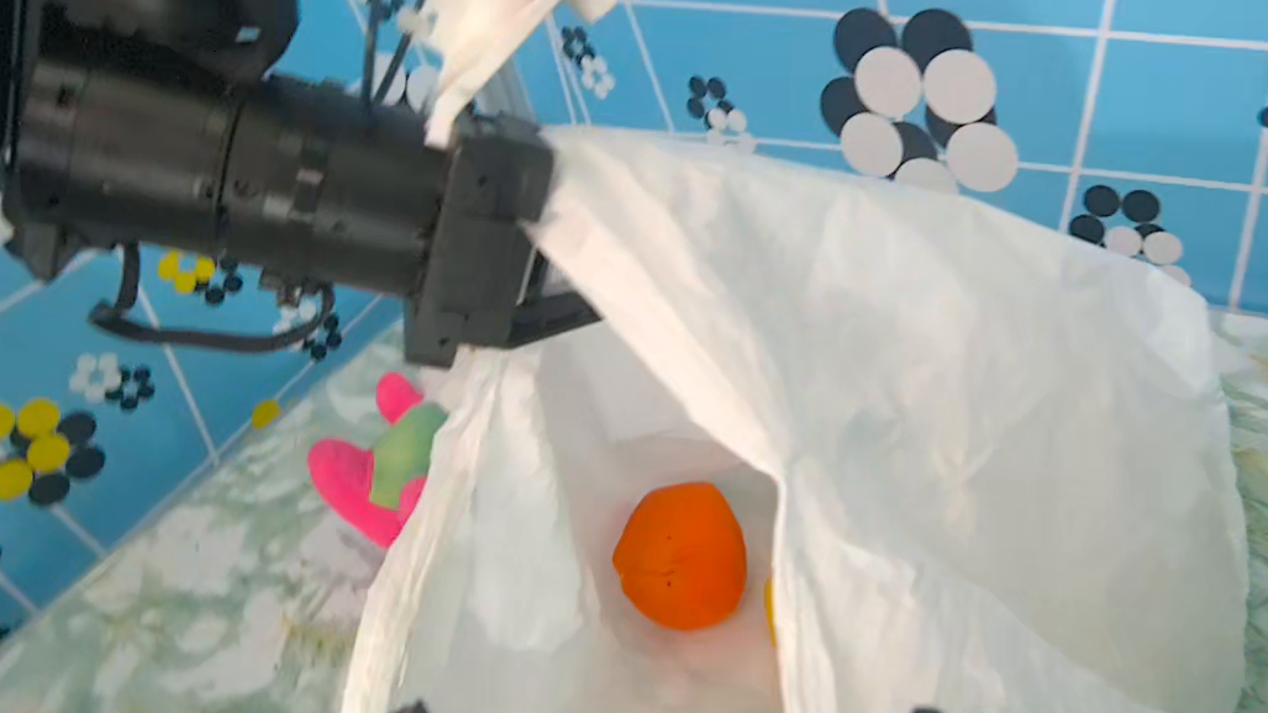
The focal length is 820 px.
(1) Is the width of the orange-yellow fruit at pixel (679, 556) above 100 mm? (yes/no)
Solution: No.
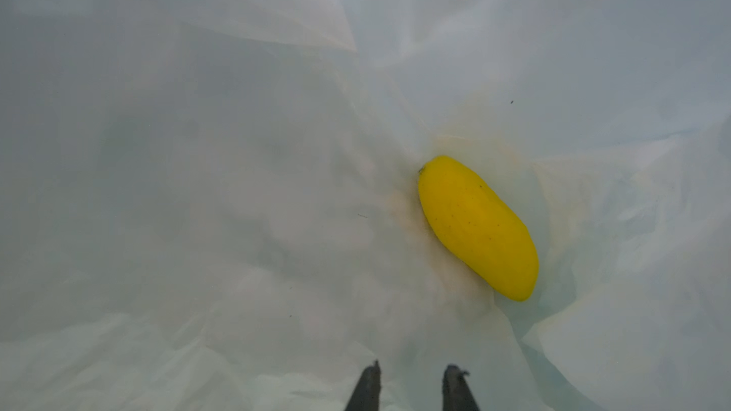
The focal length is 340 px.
(2) Is the width of the oblong yellow fruit at pixel (476, 225) above 28 mm? (yes/no)
Solution: Yes.
